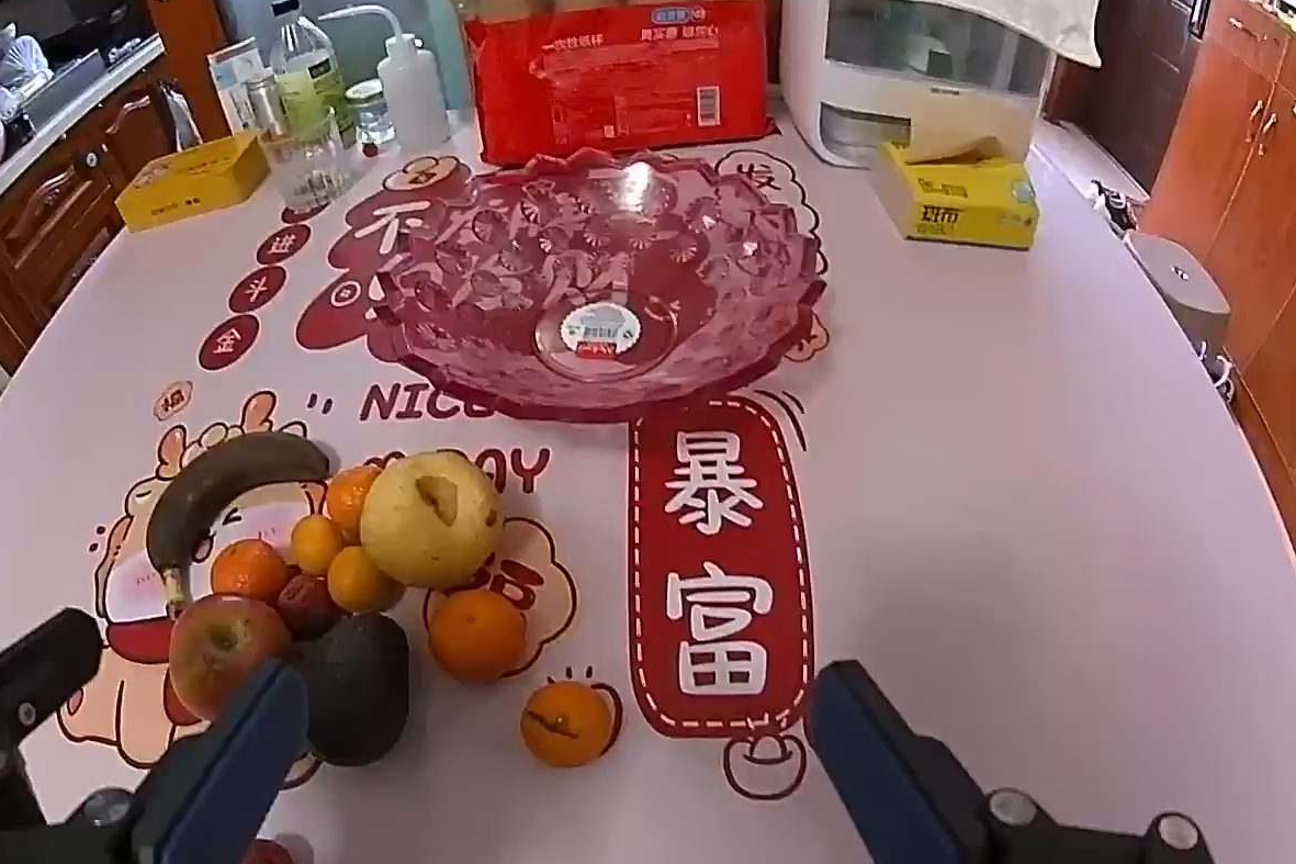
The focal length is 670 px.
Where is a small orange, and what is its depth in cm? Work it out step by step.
Position in the image: (473, 631)
Endpoints: (428, 635), (526, 635)
Span in pixels = 526 - 428 = 98 px
Physical span ≈ 4.6 cm
Depth = focal length · physical span / span in pixels = 670 · 4.6 / 98 = 31.4 cm
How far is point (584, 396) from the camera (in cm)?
36.7
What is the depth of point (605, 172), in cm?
47.2
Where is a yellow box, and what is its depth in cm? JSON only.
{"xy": [960, 200], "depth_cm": 44.7}
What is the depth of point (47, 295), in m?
1.20
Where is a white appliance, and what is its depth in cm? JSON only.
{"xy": [930, 7], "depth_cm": 40.7}
